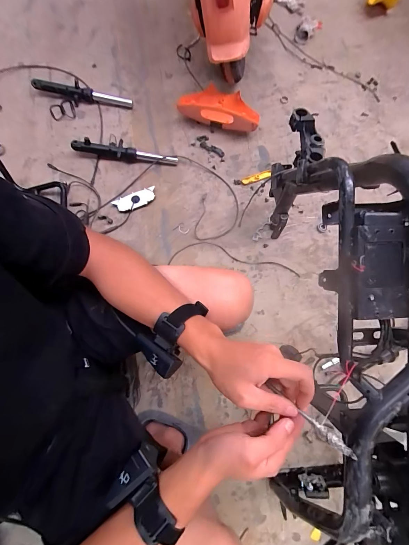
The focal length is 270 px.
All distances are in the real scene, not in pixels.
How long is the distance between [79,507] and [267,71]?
1.51 meters

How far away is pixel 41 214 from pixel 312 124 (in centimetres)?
60.7

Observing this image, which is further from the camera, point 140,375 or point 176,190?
point 176,190

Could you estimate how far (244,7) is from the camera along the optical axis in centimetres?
80.7

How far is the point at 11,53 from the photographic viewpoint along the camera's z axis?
104.5 cm

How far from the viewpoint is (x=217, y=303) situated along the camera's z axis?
399 millimetres

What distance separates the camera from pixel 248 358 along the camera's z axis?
0.30 m

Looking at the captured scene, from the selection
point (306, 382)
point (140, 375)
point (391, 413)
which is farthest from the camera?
point (140, 375)

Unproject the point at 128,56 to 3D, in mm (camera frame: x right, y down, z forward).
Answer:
(-299, -850, 1065)

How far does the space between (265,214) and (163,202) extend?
354 mm

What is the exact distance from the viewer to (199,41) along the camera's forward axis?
1142 mm

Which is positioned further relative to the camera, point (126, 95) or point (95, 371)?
point (126, 95)

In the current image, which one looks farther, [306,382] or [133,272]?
[133,272]

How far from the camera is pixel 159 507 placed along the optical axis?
292mm

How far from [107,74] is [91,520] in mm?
1345

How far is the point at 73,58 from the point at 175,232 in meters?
0.87

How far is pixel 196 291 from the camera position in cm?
40.0

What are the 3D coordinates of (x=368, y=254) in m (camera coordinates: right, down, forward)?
(0.211, -0.023, 0.348)

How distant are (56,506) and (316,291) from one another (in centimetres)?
79.8

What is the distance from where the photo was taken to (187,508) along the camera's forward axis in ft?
0.95

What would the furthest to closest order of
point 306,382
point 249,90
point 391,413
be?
point 249,90 > point 391,413 > point 306,382

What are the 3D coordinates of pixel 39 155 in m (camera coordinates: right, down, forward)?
(-0.570, -0.403, 0.931)

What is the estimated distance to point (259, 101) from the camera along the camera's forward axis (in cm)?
114.0
